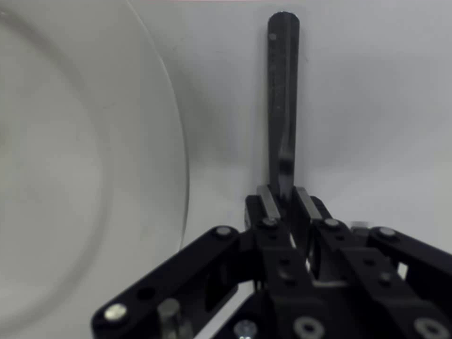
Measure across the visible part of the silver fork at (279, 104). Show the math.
Actual size ~ 1.4 cm
Endpoints: (267, 104), (296, 105)
Size in the image = sqrt((296 - 267)**2 + (105 - 104)**2) = 29 px
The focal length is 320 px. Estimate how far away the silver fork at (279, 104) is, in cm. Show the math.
Depth = focal length * actual size / size in the image = 320 * 1.4 / 29 = 15.4 cm
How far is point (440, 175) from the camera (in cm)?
16.5
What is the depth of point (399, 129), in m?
0.163
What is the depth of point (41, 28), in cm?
15.3
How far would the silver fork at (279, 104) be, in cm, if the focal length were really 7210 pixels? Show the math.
Depth = focal length * actual size / size in the image = 7210 * 1.4 / 29 = 348.1 cm
